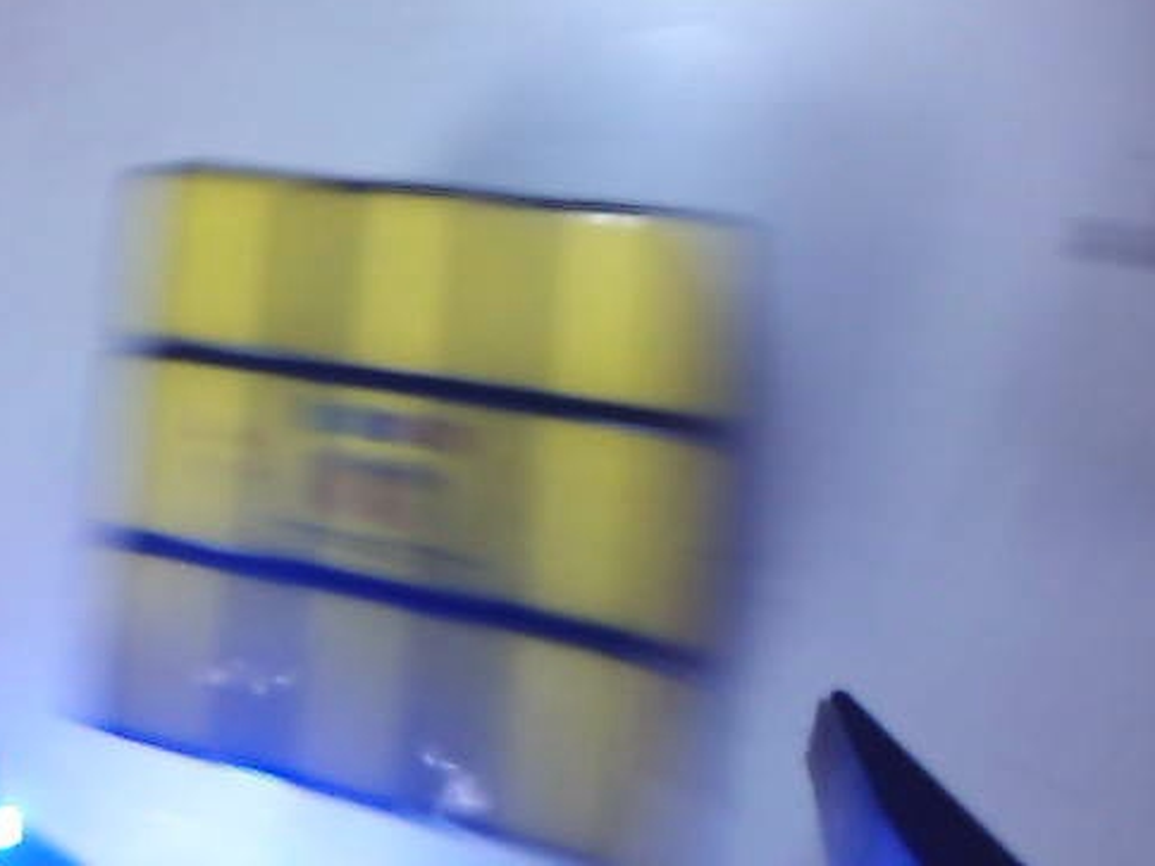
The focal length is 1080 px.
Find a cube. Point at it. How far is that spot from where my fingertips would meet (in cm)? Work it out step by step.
Where the fingertips would meet: pixel (399, 712), depth ≈ 9.6 cm
Cube: pixel (416, 511), depth ≈ 10.3 cm
Ahead = object depth − fingertip depth = 10.3 − 9.6 = 0.7 cm
Right of the fingertips ≈ 0.1 cm
Down from the fingertips ≈ -1.6 cm
Distance = √(ahead² + right² + down²) = √(0.7² + 0.1² + (-1.6)²) = 1.7 cm
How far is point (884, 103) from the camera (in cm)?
15.2
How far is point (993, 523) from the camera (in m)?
0.14
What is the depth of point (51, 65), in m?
0.19
